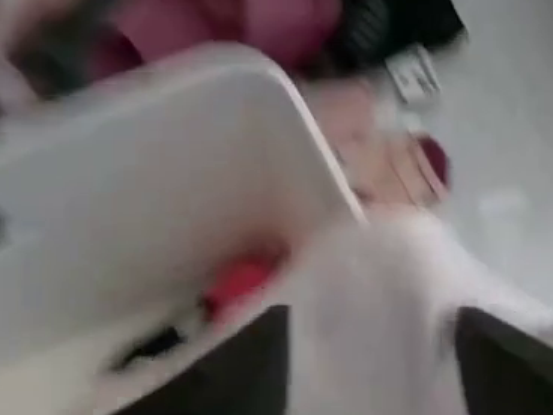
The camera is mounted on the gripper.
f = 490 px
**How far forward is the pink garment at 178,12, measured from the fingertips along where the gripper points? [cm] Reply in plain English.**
24.6 centimetres or so.

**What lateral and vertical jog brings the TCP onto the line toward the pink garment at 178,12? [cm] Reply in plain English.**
11.0 centimetres left and 8.5 centimetres up.

